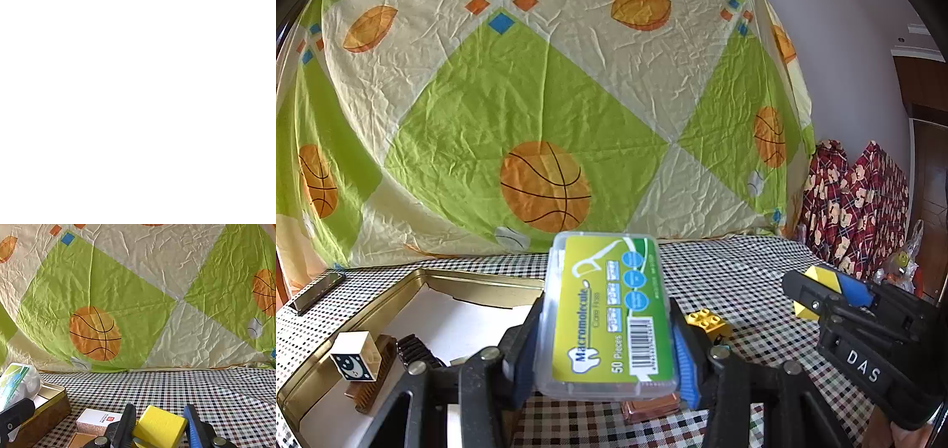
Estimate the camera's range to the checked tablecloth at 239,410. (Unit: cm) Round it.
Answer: The checked tablecloth at 239,410 appears at a camera distance of 25 centimetres.
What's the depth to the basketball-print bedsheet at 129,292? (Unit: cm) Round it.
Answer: The image puts the basketball-print bedsheet at 129,292 at a depth of 44 centimetres.
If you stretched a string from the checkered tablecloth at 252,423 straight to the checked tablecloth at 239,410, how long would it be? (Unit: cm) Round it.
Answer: The real-world distance between the checkered tablecloth at 252,423 and the checked tablecloth at 239,410 is approximately 5 centimetres.
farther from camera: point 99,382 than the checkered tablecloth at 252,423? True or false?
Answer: True.
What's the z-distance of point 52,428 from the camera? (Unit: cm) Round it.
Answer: The distance from the camera to point 52,428 comes out to 24 centimetres.
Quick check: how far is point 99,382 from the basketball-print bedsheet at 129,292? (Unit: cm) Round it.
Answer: The distance separating point 99,382 and the basketball-print bedsheet at 129,292 is roughly 25 centimetres.
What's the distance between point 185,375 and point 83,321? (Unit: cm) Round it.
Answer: Between point 185,375 and point 83,321, the distance is 32 centimetres.
